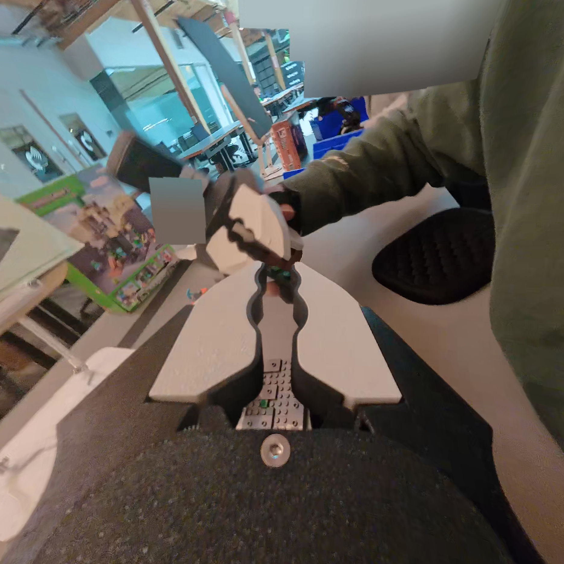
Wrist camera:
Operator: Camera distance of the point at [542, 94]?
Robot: 0.162 m
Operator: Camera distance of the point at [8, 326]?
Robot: 0.298 m
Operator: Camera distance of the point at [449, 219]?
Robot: 0.350 m
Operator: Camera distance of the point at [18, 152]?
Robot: 3.757 m
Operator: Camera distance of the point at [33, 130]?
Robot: 3.933 m
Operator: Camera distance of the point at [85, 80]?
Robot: 4.651 m
